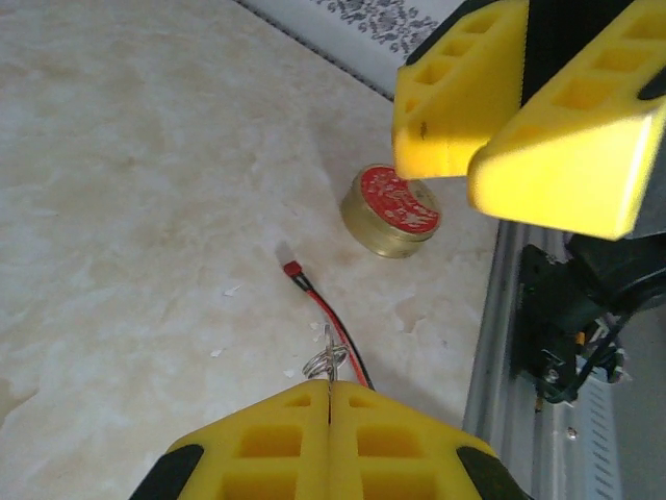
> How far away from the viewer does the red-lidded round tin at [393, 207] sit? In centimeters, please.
40.3 cm
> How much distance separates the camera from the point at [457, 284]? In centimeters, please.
43.1 cm
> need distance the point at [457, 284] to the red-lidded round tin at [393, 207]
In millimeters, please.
109 mm
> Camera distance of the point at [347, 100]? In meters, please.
0.578 m
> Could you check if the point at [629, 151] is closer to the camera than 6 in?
yes
